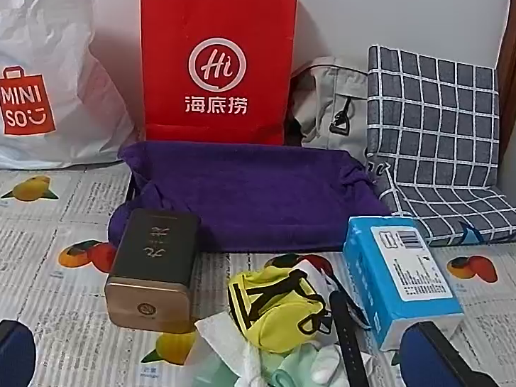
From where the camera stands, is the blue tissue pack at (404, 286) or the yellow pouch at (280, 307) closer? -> The yellow pouch.
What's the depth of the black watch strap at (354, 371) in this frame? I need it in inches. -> Around 14.1 in.
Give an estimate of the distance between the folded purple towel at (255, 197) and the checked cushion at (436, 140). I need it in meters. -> Around 0.310 m.
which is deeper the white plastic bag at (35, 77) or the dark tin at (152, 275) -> The white plastic bag.
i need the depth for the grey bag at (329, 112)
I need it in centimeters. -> Around 68.8 cm.
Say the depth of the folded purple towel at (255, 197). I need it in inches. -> Around 24.3 in.
